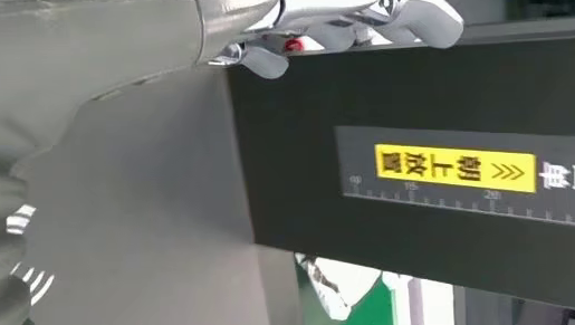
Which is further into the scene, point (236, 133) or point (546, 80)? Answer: Point (236, 133) is the farther one.
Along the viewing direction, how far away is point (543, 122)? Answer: Estimated at 9.1 inches.
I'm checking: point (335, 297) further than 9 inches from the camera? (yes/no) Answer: yes
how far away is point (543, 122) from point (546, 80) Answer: That's roughly 0.8 inches.
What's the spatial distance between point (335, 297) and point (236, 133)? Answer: About 8.0 inches, straight-line.
